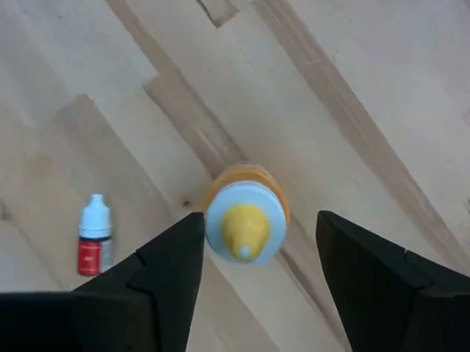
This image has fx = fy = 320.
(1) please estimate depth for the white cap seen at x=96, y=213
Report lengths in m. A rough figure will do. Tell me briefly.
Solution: The z-distance from the camera to the white cap seen at x=96, y=213 is 0.19 metres.
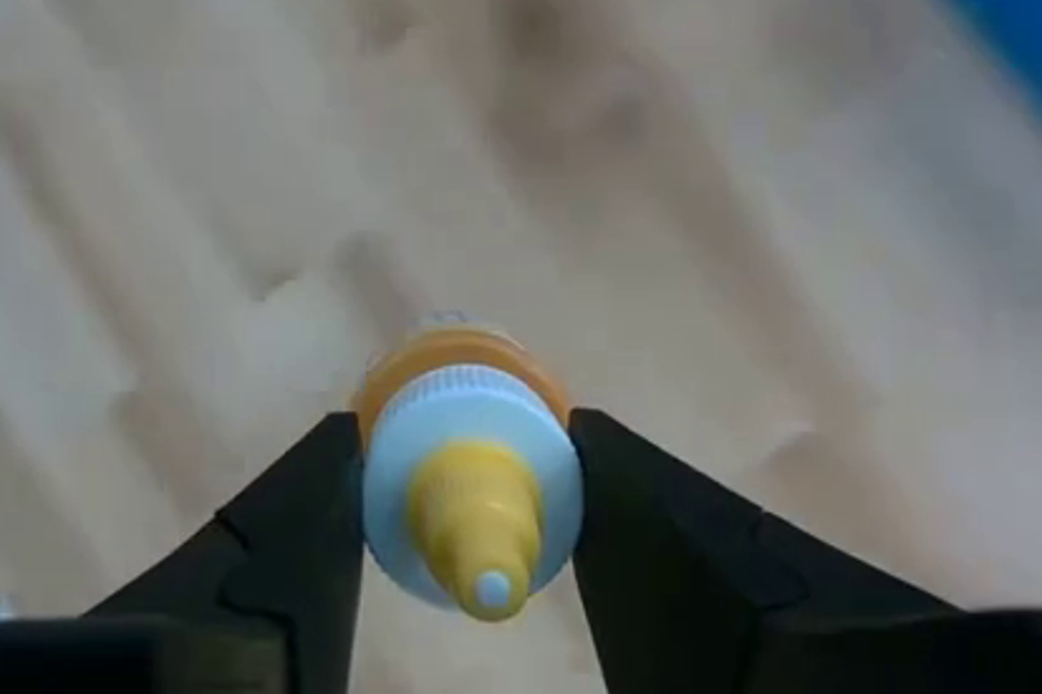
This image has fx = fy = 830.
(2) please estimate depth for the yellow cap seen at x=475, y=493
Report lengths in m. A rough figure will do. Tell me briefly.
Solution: The z-distance from the camera to the yellow cap seen at x=475, y=493 is 0.09 metres.
